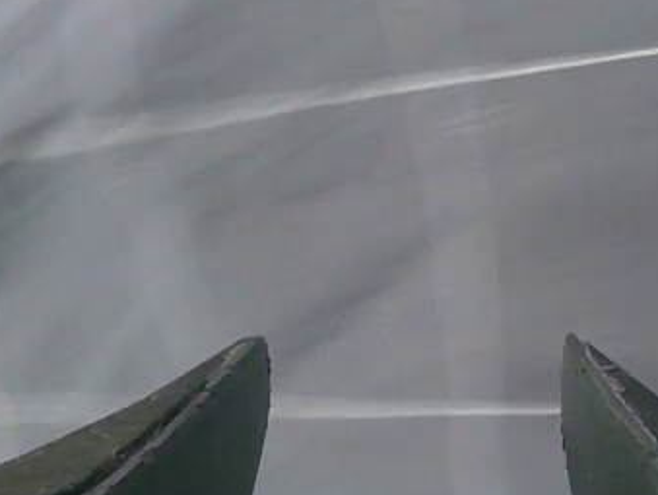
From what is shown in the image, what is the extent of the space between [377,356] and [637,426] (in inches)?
5.53

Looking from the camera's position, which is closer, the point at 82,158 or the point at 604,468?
the point at 604,468

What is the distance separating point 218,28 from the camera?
0.840 feet

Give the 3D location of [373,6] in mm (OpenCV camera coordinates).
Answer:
(14, -72, 230)

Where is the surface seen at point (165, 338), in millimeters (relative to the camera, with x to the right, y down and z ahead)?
(-54, 31, 265)

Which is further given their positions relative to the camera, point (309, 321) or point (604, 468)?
point (309, 321)

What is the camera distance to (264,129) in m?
0.25

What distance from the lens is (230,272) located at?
25.5 centimetres

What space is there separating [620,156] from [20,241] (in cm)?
20.9

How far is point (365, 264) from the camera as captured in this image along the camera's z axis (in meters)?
0.23

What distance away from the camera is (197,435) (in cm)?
10.9

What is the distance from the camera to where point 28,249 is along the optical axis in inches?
11.30

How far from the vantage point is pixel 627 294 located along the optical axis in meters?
0.20

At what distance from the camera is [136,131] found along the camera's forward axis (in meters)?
0.27

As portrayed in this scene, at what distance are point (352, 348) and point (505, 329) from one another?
4.9 cm

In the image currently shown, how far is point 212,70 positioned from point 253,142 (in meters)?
0.03

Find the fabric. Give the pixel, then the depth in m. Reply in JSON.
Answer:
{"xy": [443, 132], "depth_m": 0.221}
